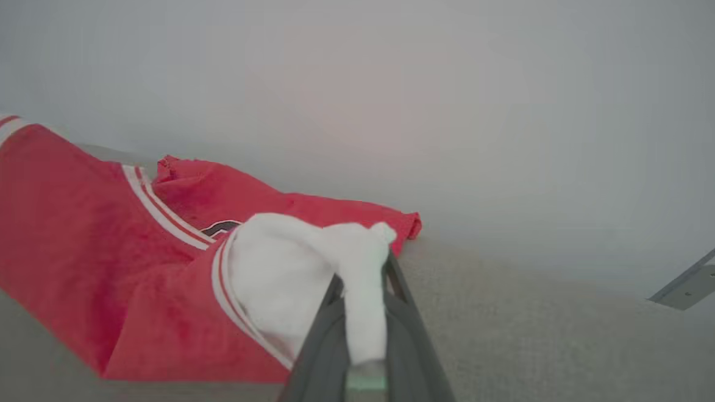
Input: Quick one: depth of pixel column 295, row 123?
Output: 36.3 cm.
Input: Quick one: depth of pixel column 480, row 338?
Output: 23.2 cm.
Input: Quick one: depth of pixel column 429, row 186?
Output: 37.0 cm.
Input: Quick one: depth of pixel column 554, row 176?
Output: 32.2 cm.
